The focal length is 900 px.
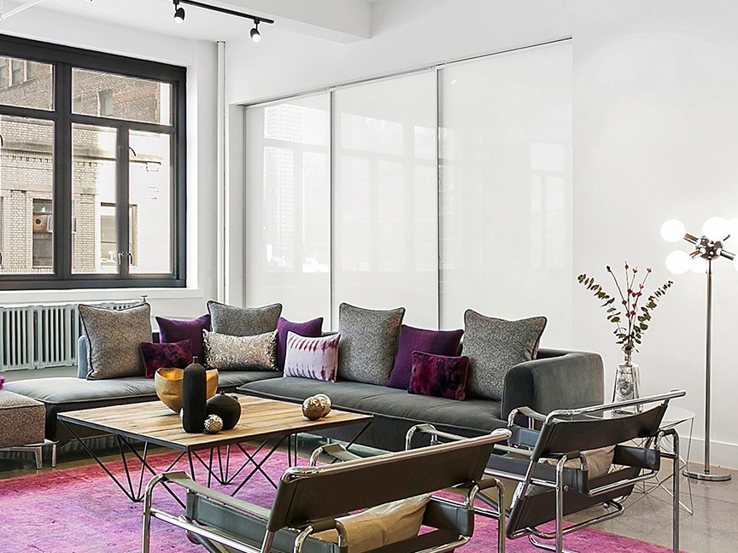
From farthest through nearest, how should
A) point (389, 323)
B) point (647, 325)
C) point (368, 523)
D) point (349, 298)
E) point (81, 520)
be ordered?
point (349, 298)
point (389, 323)
point (647, 325)
point (81, 520)
point (368, 523)

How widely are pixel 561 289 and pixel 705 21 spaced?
1.91 meters

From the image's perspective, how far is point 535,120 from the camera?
608cm

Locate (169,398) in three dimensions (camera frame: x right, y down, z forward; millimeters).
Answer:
(-925, 567, 4247)

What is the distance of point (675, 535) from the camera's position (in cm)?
325

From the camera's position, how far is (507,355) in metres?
5.16

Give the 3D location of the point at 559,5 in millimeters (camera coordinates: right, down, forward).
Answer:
(1269, -1802, 5876)

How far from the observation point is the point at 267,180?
8.40m

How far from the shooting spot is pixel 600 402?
5021mm

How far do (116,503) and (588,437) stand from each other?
2.68 metres

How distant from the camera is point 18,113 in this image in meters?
7.66

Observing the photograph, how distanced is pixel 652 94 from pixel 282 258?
392 centimetres

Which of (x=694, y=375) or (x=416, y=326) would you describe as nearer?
(x=694, y=375)

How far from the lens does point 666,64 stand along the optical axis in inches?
210

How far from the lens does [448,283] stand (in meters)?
6.69

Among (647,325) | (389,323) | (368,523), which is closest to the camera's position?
(368,523)

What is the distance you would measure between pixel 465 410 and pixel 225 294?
4.22 meters

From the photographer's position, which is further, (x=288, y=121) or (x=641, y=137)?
(x=288, y=121)

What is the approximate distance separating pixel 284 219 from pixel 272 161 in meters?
0.57

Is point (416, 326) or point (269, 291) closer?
point (416, 326)

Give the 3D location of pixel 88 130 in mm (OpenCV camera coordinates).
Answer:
(-2467, -1285, 8096)

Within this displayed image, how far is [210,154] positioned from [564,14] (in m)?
3.98

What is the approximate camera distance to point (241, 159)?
8.68 metres
